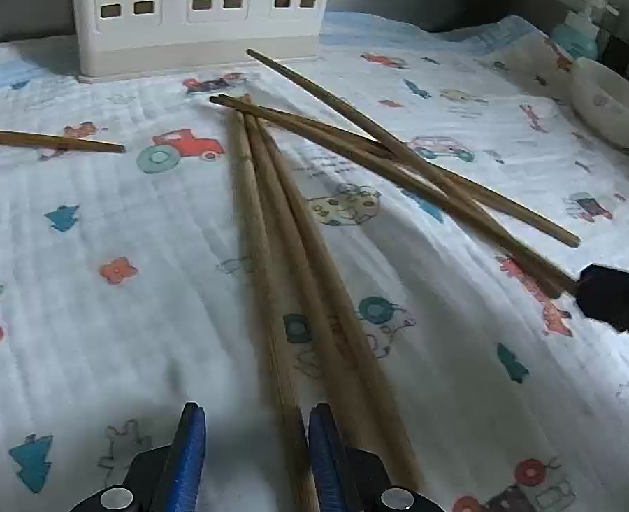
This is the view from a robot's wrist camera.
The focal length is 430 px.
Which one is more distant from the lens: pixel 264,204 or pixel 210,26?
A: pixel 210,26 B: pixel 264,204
A: pixel 210,26
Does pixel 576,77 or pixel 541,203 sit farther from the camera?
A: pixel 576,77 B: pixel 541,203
A: pixel 576,77
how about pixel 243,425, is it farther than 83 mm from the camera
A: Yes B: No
A: Yes
